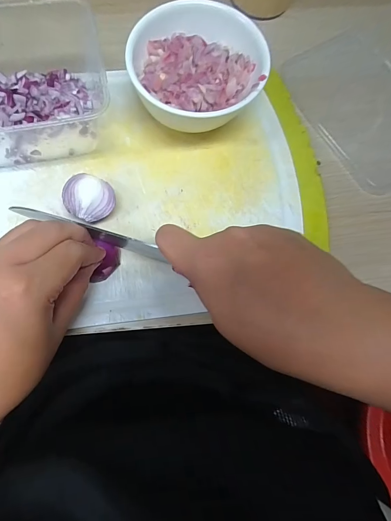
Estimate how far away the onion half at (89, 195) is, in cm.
27.0
